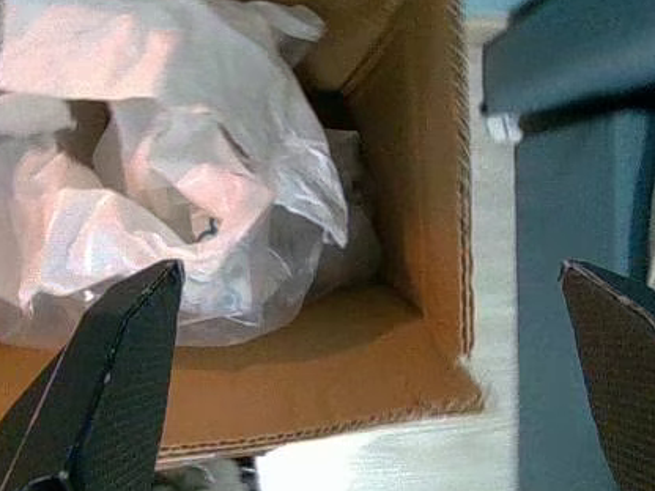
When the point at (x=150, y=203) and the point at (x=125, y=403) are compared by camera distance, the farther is the point at (x=150, y=203).
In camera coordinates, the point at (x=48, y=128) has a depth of 298 millimeters.
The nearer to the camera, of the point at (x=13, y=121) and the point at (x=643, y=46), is the point at (x=13, y=121).
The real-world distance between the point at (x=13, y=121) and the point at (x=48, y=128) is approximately 16 millimeters.
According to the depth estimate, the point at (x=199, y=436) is 263 millimeters from the camera.
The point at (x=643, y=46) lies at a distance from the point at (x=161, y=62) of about 346 millimeters.
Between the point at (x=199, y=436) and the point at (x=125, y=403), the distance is 192 millimeters.
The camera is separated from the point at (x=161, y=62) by 268 millimeters.
